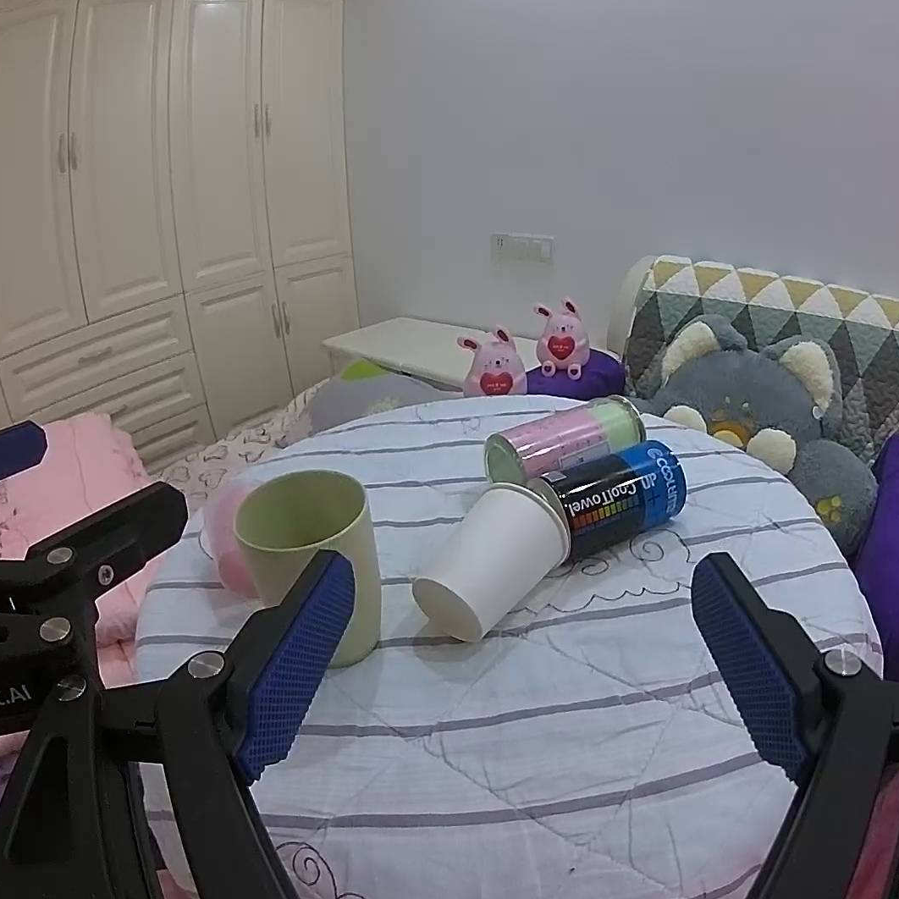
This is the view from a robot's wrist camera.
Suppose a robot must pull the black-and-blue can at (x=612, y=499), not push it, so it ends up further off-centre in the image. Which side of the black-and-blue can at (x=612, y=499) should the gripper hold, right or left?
right
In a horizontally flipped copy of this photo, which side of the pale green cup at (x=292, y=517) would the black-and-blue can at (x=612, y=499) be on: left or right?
left
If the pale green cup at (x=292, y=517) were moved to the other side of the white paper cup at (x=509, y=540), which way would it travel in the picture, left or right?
right
